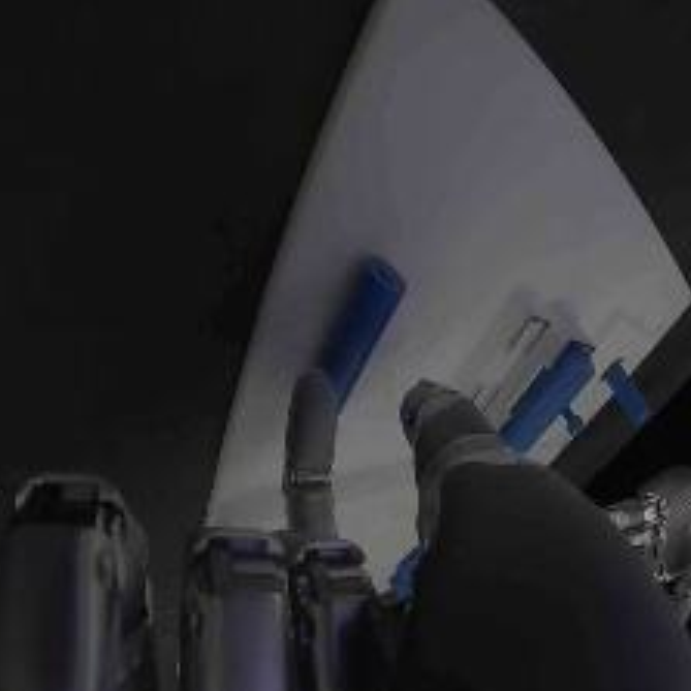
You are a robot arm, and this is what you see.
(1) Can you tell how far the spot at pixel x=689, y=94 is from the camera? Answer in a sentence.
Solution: The spot at pixel x=689, y=94 has a depth from the camera of 15.2 centimetres.
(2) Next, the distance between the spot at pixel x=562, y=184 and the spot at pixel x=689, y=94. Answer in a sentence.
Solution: From the spot at pixel x=562, y=184 to the spot at pixel x=689, y=94 it is 8.9 centimetres.
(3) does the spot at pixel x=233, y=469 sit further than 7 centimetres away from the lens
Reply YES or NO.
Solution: YES.
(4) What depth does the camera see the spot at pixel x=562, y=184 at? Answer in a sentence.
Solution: Measured from the camera, the spot at pixel x=562, y=184 is 15.5 centimetres away.
